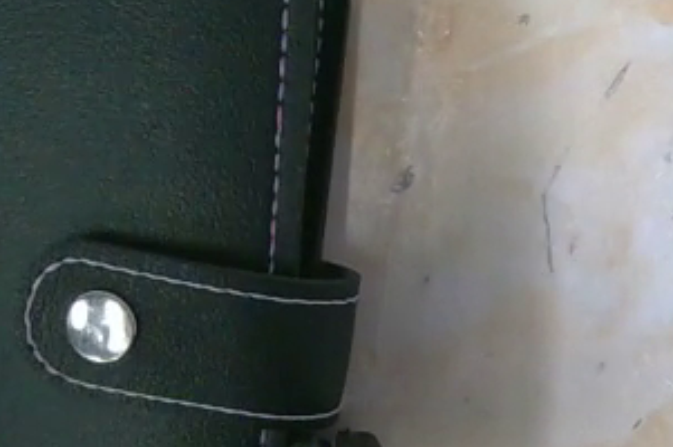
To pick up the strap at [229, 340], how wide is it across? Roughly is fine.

2 cm

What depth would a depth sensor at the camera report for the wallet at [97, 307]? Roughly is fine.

13 cm

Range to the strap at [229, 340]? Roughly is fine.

13 cm

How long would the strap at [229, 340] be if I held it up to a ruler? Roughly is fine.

5 cm

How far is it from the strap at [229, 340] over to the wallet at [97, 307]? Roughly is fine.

2 cm

